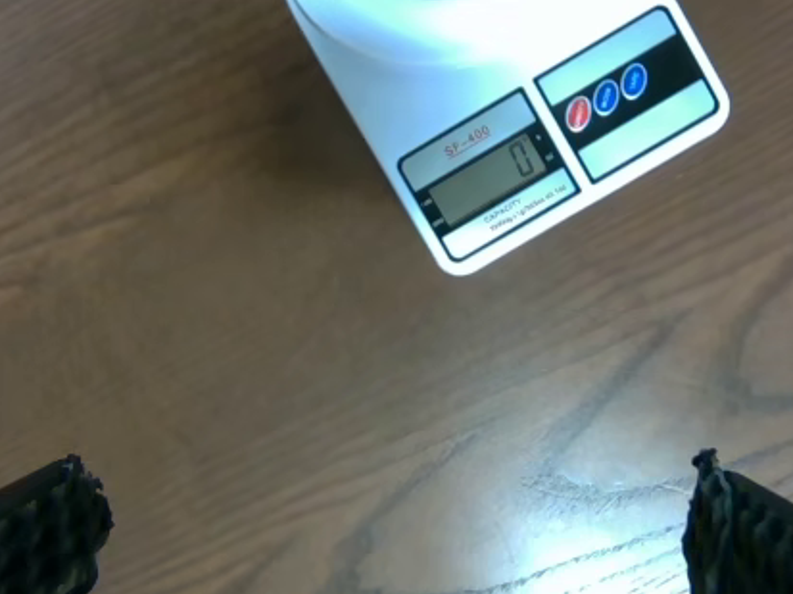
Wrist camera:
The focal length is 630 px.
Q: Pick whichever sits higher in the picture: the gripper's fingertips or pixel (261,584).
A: The gripper's fingertips
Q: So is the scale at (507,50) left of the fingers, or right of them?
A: Right
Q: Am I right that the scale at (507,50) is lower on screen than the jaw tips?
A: No
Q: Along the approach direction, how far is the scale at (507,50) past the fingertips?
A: About 0.228 m
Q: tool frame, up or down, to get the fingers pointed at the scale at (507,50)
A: Up
